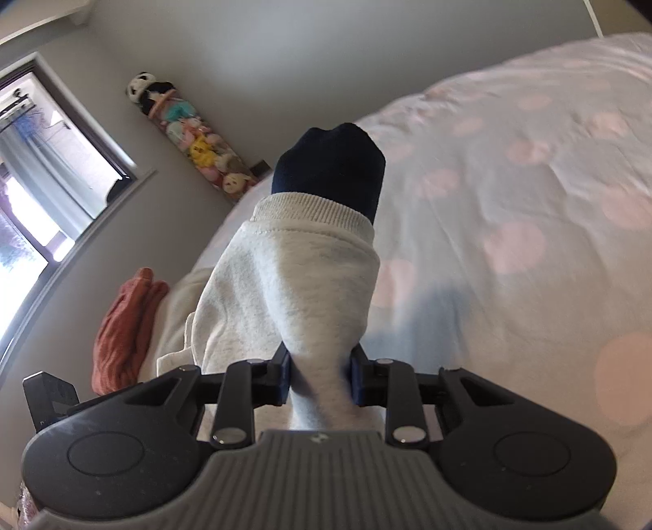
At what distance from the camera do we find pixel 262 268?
0.474 ft

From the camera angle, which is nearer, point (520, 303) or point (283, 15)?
point (520, 303)

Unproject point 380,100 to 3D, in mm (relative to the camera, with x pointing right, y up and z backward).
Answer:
(344, 995, -1531)

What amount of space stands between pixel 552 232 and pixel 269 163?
79.79 inches

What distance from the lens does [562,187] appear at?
29.0 cm

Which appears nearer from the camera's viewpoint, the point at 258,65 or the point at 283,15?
the point at 283,15

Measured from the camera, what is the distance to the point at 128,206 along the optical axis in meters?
1.54

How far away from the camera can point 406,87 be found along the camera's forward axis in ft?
4.68

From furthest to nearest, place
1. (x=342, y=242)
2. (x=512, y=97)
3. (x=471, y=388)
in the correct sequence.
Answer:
(x=512, y=97) → (x=342, y=242) → (x=471, y=388)

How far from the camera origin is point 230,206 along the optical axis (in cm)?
216.9

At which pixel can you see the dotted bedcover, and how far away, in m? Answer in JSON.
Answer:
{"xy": [530, 204], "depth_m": 0.313}

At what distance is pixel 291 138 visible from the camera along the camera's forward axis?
6.095 ft

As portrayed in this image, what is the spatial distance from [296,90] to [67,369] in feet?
6.47

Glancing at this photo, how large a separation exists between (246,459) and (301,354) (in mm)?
70

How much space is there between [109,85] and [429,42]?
2.07m

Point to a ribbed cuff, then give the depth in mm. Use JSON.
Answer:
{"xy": [314, 210], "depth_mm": 138}

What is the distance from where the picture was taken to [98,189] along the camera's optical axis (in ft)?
7.82

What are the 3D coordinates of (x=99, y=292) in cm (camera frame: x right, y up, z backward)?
(-115.9, -9.6, -129.9)

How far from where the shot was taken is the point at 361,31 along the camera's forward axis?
4.075ft
